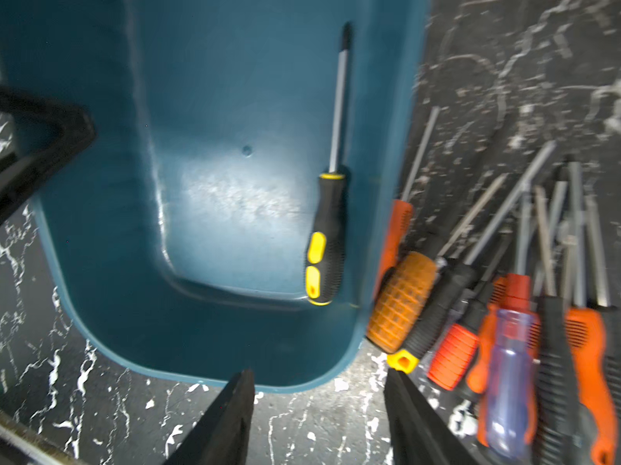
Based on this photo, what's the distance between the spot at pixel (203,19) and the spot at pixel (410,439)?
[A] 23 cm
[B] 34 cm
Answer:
[A] 23 cm
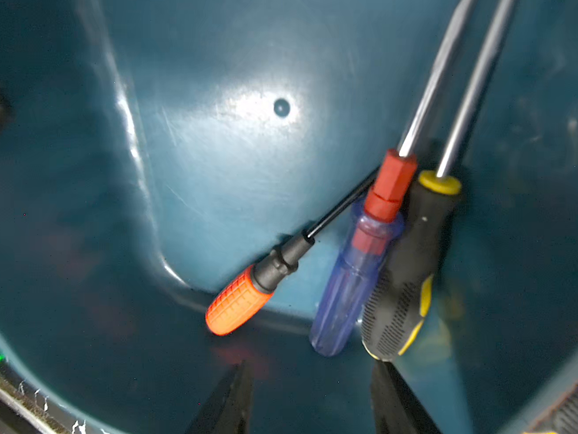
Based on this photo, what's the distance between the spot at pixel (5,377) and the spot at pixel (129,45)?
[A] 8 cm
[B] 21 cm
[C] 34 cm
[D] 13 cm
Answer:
[C] 34 cm
